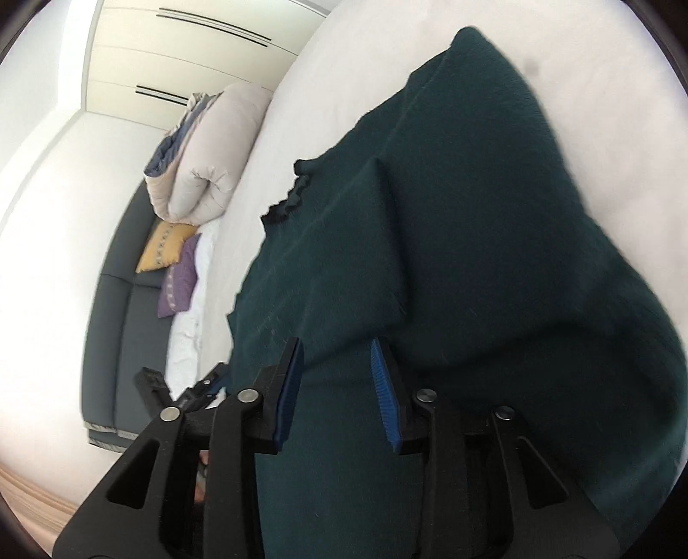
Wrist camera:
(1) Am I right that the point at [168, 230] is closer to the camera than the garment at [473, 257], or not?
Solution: no
